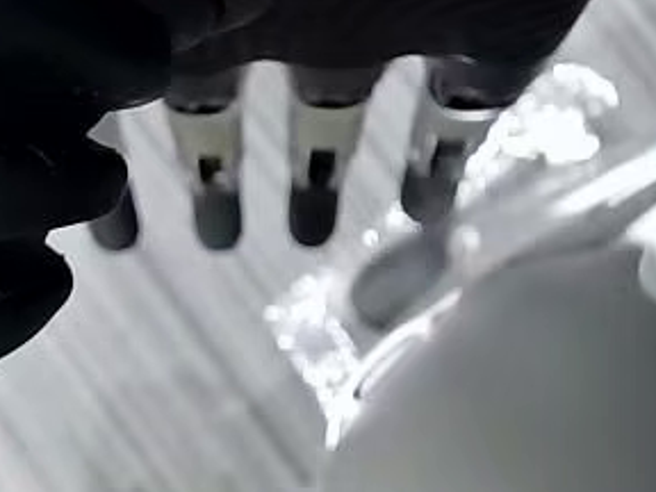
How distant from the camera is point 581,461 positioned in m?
0.157

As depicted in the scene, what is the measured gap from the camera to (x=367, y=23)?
10.5 centimetres

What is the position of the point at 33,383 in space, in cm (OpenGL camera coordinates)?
(-26.1, -12.2, -57.9)

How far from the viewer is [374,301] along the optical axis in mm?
576

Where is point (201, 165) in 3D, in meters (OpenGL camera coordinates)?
(-0.033, 0.021, -0.185)

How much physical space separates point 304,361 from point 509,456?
1.345ft

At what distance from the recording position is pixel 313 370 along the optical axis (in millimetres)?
574

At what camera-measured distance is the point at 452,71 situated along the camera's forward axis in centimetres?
12.6

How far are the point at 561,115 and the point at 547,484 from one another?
47.5 centimetres

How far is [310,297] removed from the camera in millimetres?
576

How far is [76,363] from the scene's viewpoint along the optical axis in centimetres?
57.8

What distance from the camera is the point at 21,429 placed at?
578mm

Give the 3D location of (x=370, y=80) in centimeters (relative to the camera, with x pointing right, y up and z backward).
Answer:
(0.7, 2.9, -13.2)

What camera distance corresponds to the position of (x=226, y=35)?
9.7 cm
